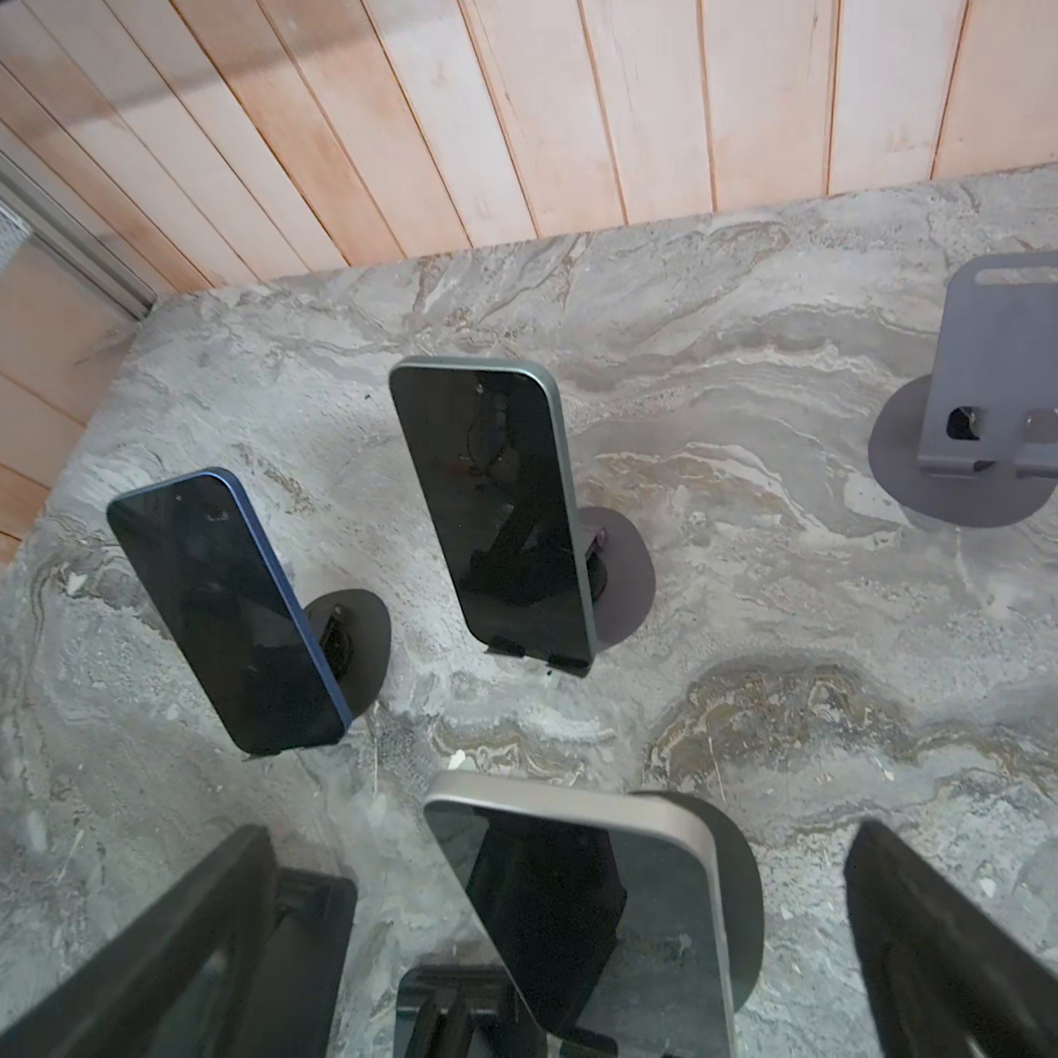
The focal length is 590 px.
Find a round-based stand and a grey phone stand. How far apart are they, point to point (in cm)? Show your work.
Round-based stand: pixel (348, 619), depth ≈ 38.0 cm
Grey phone stand: pixel (983, 431), depth ≈ 25.0 cm
Difference across the image ≈ 33.0 cm
Depth difference = 38.0 − 25.0 = 13.0 cm
Total distance = √(difference across the image² + depth difference²) = √(33.0² + 13.0²) = 35.5 cm
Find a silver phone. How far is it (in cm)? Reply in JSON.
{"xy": [584, 872], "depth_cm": 14.1}
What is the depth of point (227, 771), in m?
0.363
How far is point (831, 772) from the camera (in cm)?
26.2
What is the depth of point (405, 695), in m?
0.347
